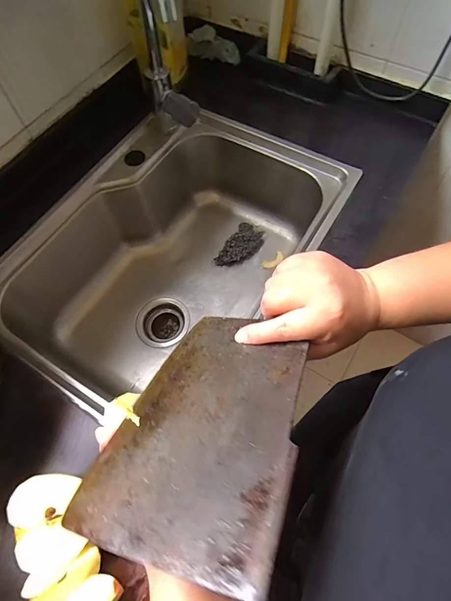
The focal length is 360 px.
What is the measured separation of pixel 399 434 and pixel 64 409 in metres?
0.396

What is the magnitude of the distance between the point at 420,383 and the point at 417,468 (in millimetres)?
50

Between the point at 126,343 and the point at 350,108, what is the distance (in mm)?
653

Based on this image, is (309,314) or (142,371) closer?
(309,314)

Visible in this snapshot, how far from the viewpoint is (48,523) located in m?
0.354

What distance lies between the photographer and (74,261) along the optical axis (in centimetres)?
68.2

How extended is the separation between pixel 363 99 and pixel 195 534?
79.6 centimetres

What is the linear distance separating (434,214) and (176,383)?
0.833 metres

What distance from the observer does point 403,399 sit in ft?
0.720

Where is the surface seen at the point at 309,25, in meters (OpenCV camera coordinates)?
(0.163, -0.534, 0.695)

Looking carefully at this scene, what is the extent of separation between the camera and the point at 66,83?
0.669 meters

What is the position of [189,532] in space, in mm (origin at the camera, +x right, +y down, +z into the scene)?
(-18, 115, 177)

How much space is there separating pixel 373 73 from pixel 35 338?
809mm

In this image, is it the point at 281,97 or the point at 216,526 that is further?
the point at 281,97

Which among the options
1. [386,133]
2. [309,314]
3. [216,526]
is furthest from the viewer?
[386,133]

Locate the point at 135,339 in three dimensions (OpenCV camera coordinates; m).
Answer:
(-0.181, 0.078, 0.719)

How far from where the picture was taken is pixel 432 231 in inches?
34.46

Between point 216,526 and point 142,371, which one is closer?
point 216,526

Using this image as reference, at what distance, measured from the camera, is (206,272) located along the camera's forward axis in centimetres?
78.5

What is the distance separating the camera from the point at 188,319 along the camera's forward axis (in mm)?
738

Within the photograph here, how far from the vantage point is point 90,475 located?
0.710ft

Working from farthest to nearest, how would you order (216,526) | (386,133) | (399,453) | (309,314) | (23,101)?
(386,133) → (23,101) → (309,314) → (399,453) → (216,526)

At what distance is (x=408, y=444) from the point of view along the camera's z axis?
7.81 inches
